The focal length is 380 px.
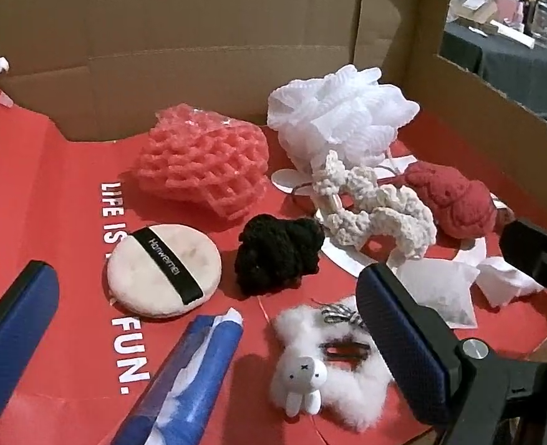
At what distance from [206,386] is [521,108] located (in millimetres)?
265

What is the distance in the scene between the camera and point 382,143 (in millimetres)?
235

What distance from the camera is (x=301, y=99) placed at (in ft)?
0.805

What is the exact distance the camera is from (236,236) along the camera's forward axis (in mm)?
211

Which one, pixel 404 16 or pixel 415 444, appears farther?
pixel 404 16

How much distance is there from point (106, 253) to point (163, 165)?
2.22 inches

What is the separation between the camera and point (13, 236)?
159 millimetres

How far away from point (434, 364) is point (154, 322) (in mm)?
124

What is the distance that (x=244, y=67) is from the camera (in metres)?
0.272

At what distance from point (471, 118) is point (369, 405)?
0.240m

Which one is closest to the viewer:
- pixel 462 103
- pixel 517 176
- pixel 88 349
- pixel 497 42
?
pixel 88 349

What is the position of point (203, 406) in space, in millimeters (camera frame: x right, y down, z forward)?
(-22, 66, 125)

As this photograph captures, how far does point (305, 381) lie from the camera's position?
0.434 feet

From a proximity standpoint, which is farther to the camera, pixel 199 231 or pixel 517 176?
pixel 517 176

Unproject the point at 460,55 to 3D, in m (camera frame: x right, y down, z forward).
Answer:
(0.426, -0.337, 0.716)

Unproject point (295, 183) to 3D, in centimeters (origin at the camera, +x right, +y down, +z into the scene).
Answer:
(1.5, -2.5, 25.6)

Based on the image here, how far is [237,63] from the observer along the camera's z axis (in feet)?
0.878

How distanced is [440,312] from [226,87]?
0.705ft

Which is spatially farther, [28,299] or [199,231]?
[199,231]

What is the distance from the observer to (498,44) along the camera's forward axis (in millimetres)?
770

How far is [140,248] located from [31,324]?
95mm

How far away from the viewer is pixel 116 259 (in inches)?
6.80

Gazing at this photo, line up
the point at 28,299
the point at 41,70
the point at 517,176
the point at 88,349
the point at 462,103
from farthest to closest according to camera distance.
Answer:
the point at 462,103 > the point at 517,176 > the point at 41,70 > the point at 88,349 > the point at 28,299
